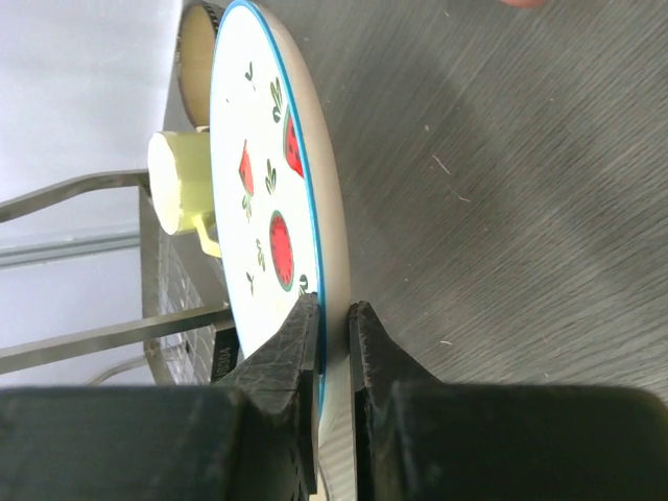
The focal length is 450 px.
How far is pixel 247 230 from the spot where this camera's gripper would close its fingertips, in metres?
0.114

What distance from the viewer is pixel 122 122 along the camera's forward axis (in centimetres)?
73.8

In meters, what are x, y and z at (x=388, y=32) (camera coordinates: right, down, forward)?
(0.035, -0.138, 0.287)

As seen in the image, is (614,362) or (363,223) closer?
(614,362)

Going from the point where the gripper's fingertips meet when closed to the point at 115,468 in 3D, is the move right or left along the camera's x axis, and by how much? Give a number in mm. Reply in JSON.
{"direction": "left", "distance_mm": 16}

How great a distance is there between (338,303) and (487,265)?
0.152 meters

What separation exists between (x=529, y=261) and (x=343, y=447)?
273 mm

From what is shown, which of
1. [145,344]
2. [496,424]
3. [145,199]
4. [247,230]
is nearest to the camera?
[496,424]

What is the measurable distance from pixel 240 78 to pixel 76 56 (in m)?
0.545

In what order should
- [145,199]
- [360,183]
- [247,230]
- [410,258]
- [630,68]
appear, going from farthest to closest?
[145,199] → [360,183] → [410,258] → [247,230] → [630,68]

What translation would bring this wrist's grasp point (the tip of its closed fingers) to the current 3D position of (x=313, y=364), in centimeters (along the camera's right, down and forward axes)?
(-0.5, 0.4, -5.6)

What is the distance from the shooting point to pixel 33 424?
33mm

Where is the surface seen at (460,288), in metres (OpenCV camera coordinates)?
(0.078, 0.023, 0.273)

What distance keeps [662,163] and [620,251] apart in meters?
0.040

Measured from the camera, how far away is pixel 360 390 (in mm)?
76

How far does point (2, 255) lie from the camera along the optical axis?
88.5 centimetres

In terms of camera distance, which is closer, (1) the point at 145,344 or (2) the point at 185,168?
(2) the point at 185,168

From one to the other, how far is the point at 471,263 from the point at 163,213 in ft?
0.859

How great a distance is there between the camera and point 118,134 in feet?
2.473

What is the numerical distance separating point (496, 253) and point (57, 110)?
68.8 cm

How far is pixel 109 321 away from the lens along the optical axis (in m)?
0.921

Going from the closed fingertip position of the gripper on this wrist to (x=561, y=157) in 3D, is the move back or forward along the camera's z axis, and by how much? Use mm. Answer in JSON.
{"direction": "forward", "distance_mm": 59}

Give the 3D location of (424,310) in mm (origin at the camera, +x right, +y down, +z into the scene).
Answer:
(61, 41, 303)

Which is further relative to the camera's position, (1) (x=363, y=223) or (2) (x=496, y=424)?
(1) (x=363, y=223)

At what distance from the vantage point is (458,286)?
0.899 ft

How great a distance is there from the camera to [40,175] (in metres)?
0.768

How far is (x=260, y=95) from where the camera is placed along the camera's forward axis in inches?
7.67
